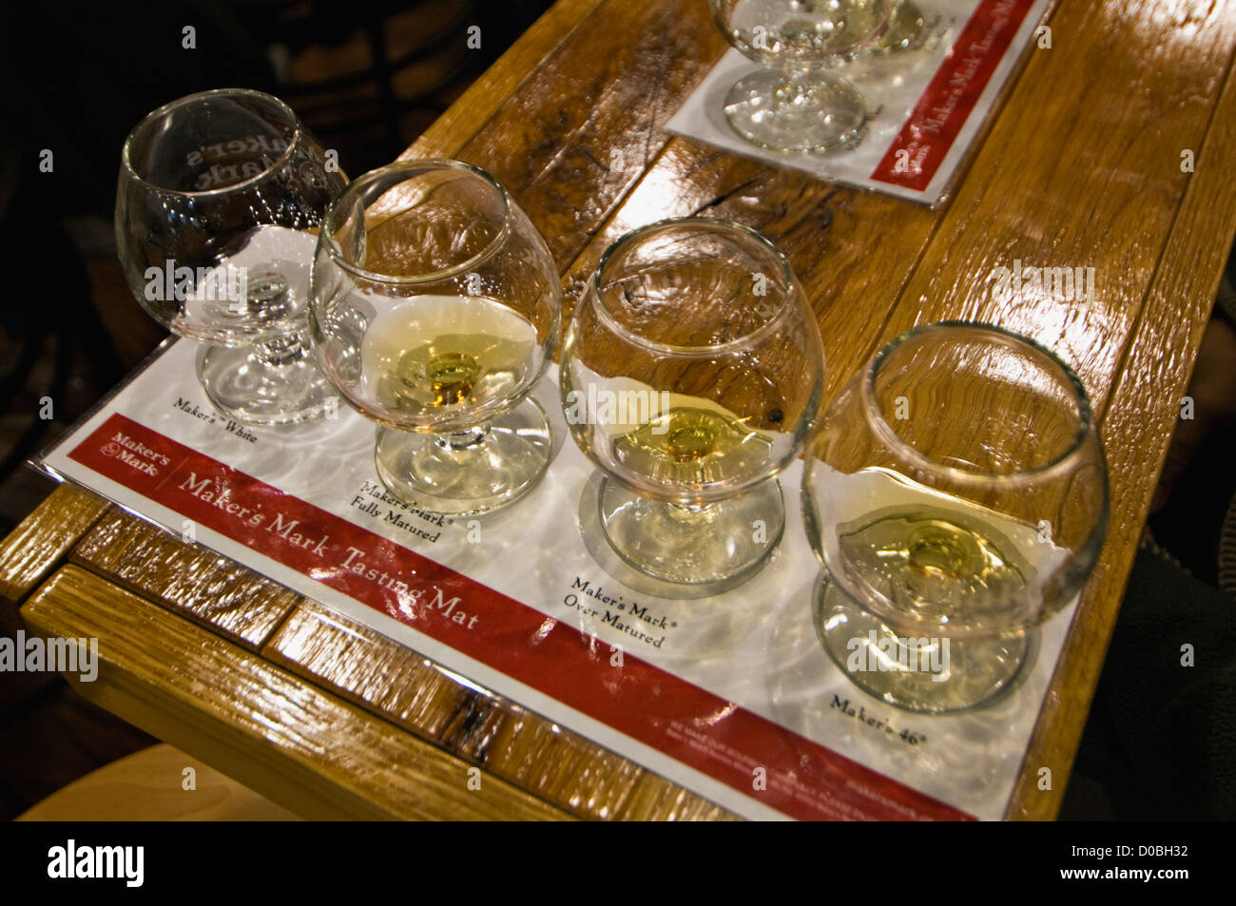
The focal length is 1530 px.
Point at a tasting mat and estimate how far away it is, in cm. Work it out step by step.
Pixel: (559, 614)
Edges: (85, 421), (1012, 785)
Size in pixels = sqrt((1012 - 85)**2 + (785 - 421)**2) = 996 px
True size ~ 27.7 cm
Depth = focal length * true size / size in pixels = 1530 * 27.7 / 996 = 42.6 cm
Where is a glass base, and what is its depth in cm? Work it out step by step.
Pixel: (917, 660)
Edges: (816, 630), (1018, 683)
Size in pixels = sqrt((1018 - 816)**2 + (683 - 630)**2) = 209 px
True size ~ 5.7 cm
Depth = focal length * true size / size in pixels = 1530 * 5.7 / 209 = 41.7 cm
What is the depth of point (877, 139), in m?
0.551
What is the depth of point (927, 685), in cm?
40.8
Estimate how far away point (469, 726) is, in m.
0.407
